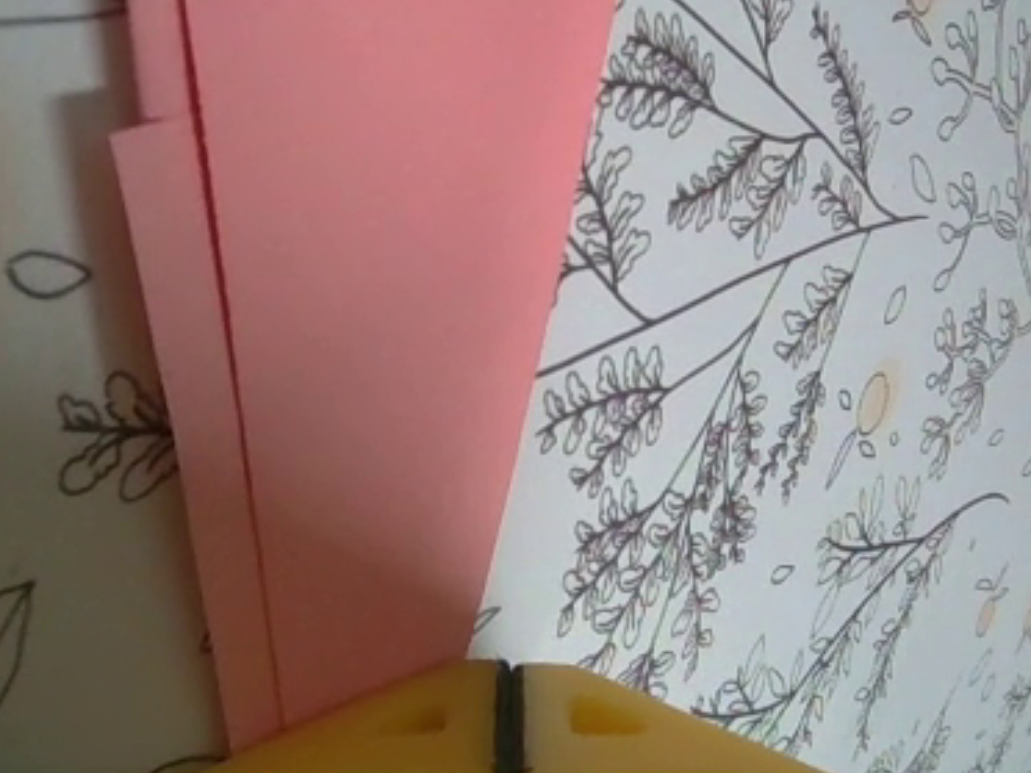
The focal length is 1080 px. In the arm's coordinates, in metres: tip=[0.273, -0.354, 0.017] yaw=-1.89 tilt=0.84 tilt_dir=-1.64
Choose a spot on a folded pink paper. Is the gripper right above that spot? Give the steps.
Folded pink paper: at (392, 156)
Going straight down, the gripper lands at: (473, 701)
Offset right in the picture: about -0.010 m
Offset up in the picture: about 0.049 m
Picture right, in the arm's axes = (cos(yaw), sin(yaw)) = (cos(-1.89), sin(-1.89)) = (-0.314, -0.949)
Picture up, in the arm's axes = (-sin(yaw), cos(yaw)) = (0.949, -0.314)
Move = offset right * picture right + offset up * picture up = -0.010 * (-0.314, -0.949) + 0.049 * (0.949, -0.314) = (0.050, -0.006) m
New position = tip + move = (0.273, -0.354) + (0.050, -0.006) = (0.323, -0.360) m
Length of the move = sqrt(0.050^2 + (-0.006)^2) = 0.050 m
Lined up (within 0.02 m)? 0.050 >= 0.02, so no
